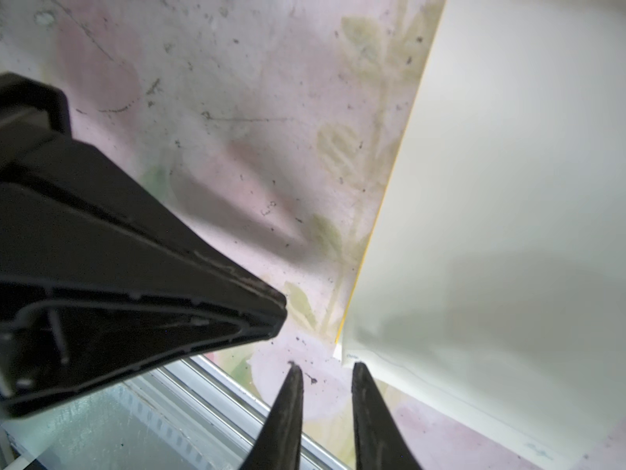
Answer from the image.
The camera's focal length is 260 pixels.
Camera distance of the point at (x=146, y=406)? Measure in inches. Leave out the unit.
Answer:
9.1
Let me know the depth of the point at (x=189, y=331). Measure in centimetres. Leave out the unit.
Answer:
9.5
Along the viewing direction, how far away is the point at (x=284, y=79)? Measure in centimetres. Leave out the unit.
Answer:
9.5
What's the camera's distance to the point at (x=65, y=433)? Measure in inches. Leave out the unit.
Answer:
13.7
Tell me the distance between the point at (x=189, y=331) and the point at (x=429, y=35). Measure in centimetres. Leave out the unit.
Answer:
11.7
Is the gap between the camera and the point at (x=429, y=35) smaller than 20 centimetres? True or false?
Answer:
true
